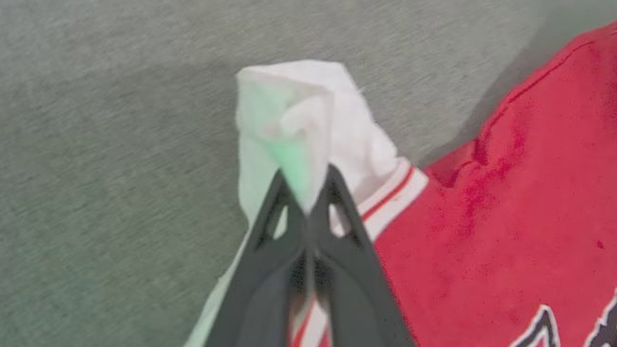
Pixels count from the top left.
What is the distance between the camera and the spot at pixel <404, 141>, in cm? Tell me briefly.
Approximately 23.6 centimetres.
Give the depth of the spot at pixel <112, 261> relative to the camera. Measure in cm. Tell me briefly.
About 16.4 centimetres.
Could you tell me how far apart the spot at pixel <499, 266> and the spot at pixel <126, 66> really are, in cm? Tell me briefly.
Best guess: 19.7 centimetres.
